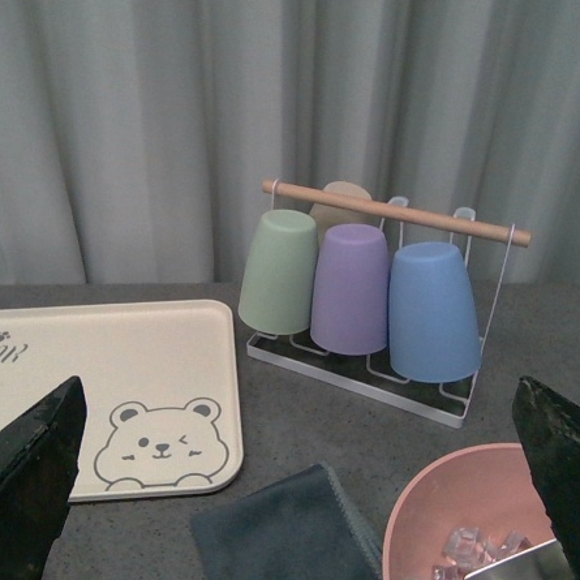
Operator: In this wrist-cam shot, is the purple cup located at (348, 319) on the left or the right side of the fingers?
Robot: Going by the photo, right.
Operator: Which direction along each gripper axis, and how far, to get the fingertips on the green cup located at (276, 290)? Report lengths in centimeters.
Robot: The fingertips will meet the green cup located at (276, 290) after a gripper-frame move of 1.9 cm to the right, 18.7 cm down and 33.7 cm forward.
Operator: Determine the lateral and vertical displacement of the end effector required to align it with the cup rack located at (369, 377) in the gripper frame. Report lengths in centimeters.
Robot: To line the gripper up with the cup rack located at (369, 377) in its own frame, it should move 11.2 cm to the right and 27.7 cm down.
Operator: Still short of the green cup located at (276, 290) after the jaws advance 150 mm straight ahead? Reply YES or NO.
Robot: YES
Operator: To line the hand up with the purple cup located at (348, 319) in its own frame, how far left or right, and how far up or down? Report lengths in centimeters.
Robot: Move the gripper 8.1 cm to the right and 19.5 cm down.
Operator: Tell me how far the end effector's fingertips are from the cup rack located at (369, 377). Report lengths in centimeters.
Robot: The gap is 43.6 cm.
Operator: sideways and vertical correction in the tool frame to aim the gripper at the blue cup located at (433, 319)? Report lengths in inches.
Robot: To line the gripper up with the blue cup located at (433, 319) in its own frame, it should move 5.6 in to the right and 6.8 in down.
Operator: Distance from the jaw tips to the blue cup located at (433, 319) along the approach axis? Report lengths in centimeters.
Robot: Estimated 26.9 cm.
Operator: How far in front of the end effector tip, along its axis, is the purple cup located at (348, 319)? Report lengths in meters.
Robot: Approximately 0.301 m.
